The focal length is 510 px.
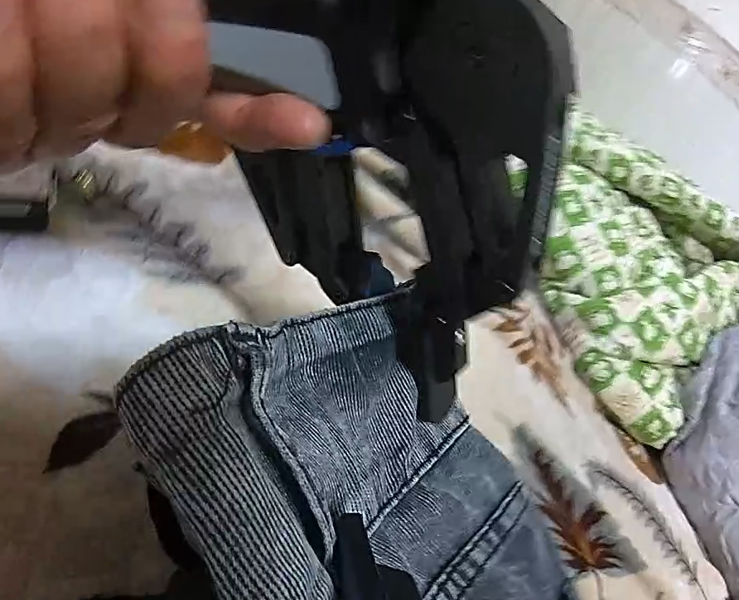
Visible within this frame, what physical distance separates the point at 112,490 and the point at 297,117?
4.99 inches

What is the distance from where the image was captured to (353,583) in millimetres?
86

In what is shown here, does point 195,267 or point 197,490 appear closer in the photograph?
point 197,490

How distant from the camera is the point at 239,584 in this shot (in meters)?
0.081

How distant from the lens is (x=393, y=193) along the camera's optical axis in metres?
0.513

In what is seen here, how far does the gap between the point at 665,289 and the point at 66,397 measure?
55.8 cm

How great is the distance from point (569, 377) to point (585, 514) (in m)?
0.171

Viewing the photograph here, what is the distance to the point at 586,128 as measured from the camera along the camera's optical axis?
1.937ft

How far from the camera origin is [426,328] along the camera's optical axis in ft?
0.548

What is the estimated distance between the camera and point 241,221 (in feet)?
1.006

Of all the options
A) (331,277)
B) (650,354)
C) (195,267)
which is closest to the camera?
(331,277)

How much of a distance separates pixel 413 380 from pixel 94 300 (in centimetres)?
13.4

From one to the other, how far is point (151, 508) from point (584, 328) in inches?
18.45

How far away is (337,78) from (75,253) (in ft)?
0.541

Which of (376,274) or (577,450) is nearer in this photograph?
(376,274)

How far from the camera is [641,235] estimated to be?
55.7cm

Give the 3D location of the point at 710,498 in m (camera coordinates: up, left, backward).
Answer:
(-0.197, -0.401, -0.456)

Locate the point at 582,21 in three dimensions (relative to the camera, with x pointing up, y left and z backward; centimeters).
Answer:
(57.2, -44.2, -85.6)

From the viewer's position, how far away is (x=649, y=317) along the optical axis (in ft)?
1.589

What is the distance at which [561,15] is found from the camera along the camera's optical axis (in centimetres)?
87.5

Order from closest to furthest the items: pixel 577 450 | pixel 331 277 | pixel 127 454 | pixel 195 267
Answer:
1. pixel 127 454
2. pixel 331 277
3. pixel 195 267
4. pixel 577 450

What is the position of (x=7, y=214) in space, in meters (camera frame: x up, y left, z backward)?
(0.046, 0.158, -0.185)
